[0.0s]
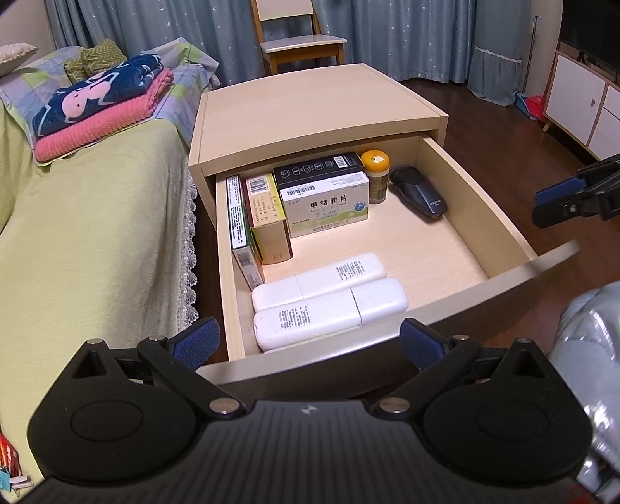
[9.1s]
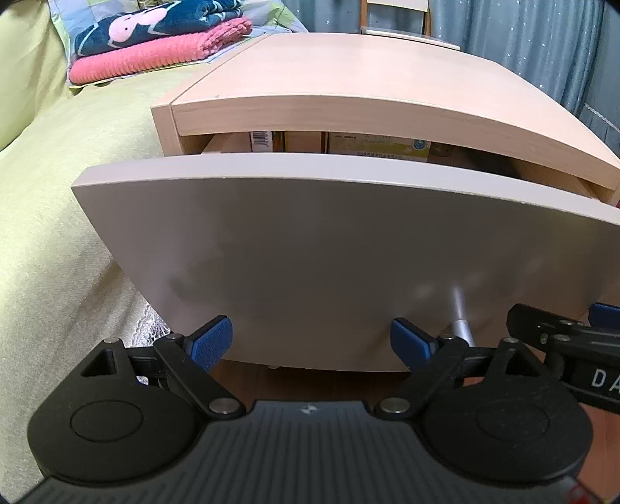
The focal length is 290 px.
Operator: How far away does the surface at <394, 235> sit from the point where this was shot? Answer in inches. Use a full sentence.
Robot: The camera's distance to the surface at <394, 235> comes out to 4.0 in.
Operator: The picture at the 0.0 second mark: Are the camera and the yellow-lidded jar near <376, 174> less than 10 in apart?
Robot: Nope
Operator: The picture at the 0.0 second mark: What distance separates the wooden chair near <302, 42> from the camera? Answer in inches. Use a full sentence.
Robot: Measured from the camera, the wooden chair near <302, 42> is 47.3 in away.
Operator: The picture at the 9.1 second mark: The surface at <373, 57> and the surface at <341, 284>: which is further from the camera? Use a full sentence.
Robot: When the surface at <373, 57> and the surface at <341, 284> are compared by camera distance, the farther is the surface at <373, 57>.
